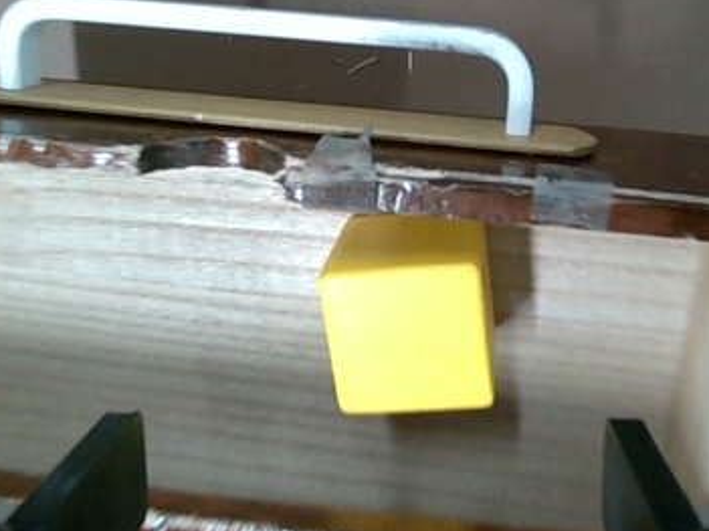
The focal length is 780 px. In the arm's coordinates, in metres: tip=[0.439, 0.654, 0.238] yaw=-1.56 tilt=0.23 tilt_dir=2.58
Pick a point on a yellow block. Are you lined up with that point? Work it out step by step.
Yellow block: at (402, 279)
Where the gripper would land: (424, 277)
Gap right in the image ~ -0.007 m
Gap up in the image ~ -0.001 m
Image right, in the arm's axes = (cos(yaw), sin(yaw)) = (cos(-1.56), sin(-1.56)) = (0.011, -1.000)
Image up, in the arm's axes = (-sin(yaw), cos(yaw)) = (1.000, 0.011)
Move = gap right * image right + gap up * image up = -0.007 * (0.011, -1.000) + (-0.001) * (1.000, 0.011) = (-0.001, 0.007) m
New position = tip + move = (0.439, 0.654) + (-0.001, 0.007) = (0.438, 0.661) m
Distance to move = sqrt((-0.001)**2 + 0.007**2) = 0.007 m
Lined up (within 0.02 m)? 0.007 < 0.02, so yes
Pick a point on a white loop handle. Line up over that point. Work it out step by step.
White loop handle: at (17, 43)
Where the gripper would land: (424, 277)
Gap right in the image ~ -0.129 m
Gap up in the image ~ 0.067 m
Image right, in the arm's axes = (cos(yaw), sin(yaw)) = (cos(-1.56), sin(-1.56)) = (0.011, -1.000)
Image up, in the arm's axes = (-sin(yaw), cos(yaw)) = (1.000, 0.011)
Move = gap right * image right + gap up * image up = -0.129 * (0.011, -1.000) + 0.067 * (1.000, 0.011) = (0.066, 0.130) m
New position = tip + move = (0.439, 0.654) + (0.066, 0.130) = (0.505, 0.784) m
Distance to move = sqrt(0.066**2 + 0.130**2) = 0.146 m
Lined up already (within 0.02 m)? 0.146 >= 0.02, so no
